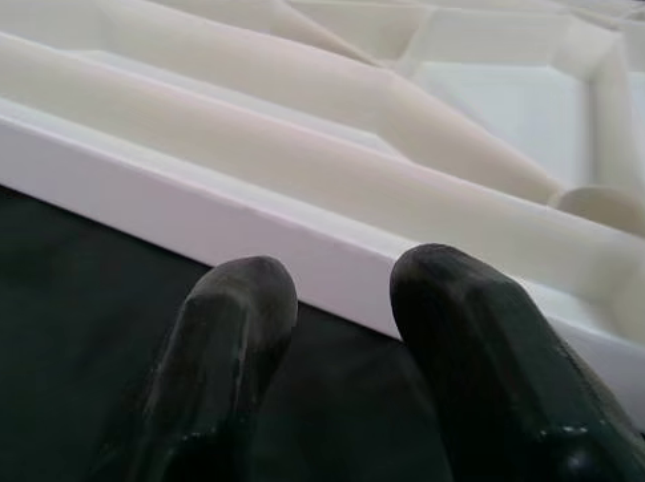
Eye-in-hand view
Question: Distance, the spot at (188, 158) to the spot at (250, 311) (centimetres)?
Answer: 11.7 centimetres

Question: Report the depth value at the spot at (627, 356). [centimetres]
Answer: 12.5 centimetres

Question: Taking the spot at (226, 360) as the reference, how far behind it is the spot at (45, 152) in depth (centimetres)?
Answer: 8.9 centimetres

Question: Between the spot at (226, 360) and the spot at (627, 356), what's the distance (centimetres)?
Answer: 10.1 centimetres

